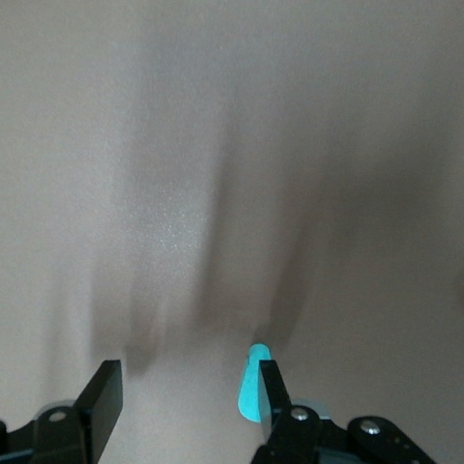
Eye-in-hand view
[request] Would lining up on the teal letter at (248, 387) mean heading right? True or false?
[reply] True.
